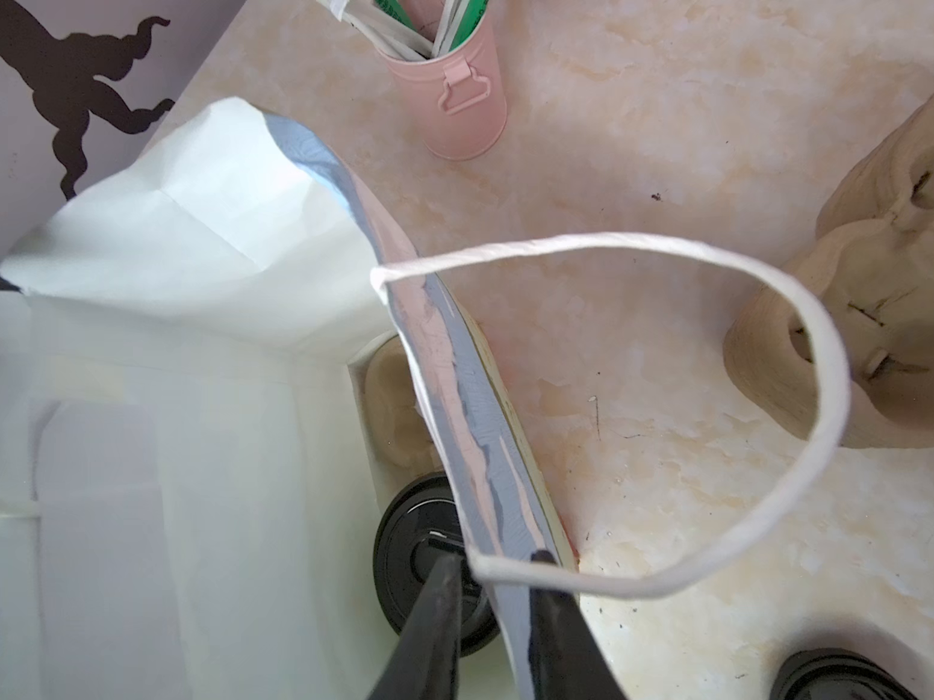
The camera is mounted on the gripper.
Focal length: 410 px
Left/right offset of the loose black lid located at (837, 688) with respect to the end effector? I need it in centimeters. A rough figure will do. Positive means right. 23
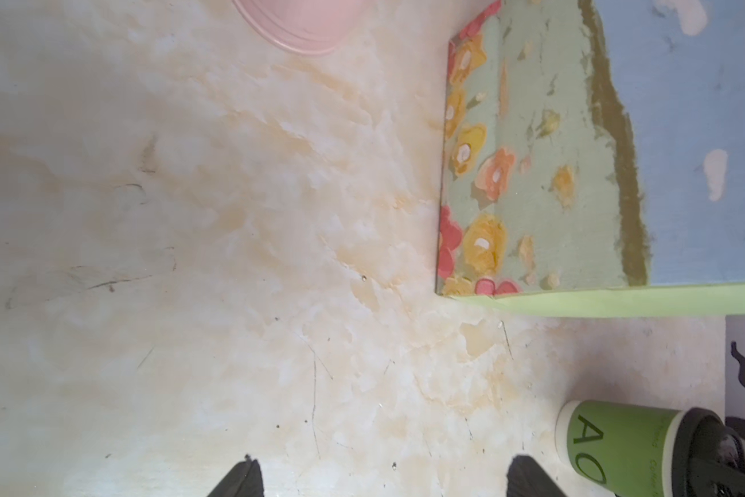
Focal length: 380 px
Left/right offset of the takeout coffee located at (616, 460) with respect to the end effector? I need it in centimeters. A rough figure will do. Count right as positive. 20
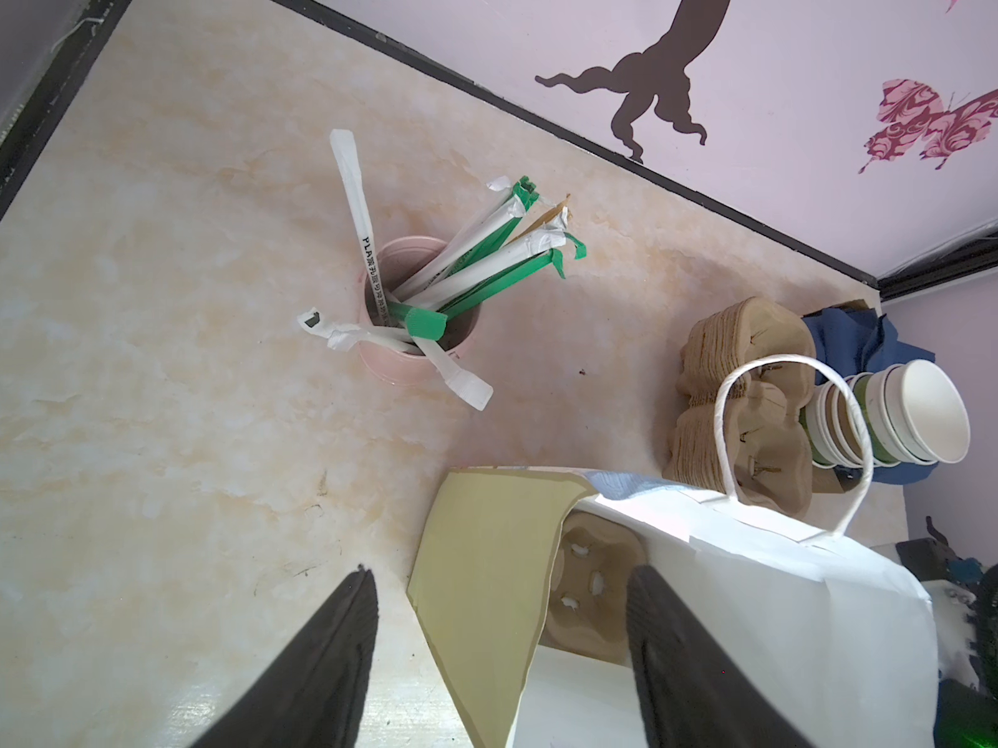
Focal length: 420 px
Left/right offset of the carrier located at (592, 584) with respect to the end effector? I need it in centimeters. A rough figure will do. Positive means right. 10
